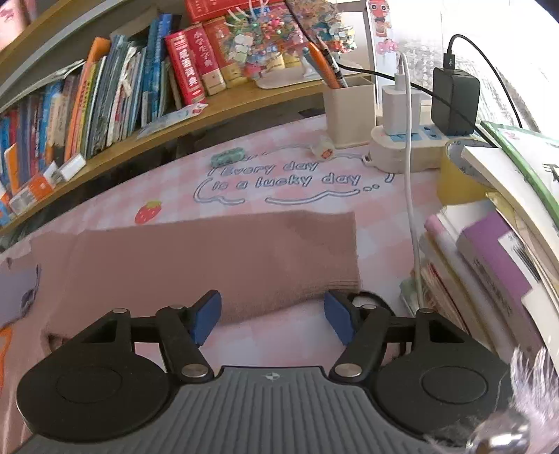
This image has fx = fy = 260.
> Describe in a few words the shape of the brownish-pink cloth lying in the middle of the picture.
A long, flat strip
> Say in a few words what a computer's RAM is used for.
Temporarily holding data in use
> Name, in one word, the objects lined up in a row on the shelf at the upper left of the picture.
Books
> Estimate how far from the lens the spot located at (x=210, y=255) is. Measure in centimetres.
20.6
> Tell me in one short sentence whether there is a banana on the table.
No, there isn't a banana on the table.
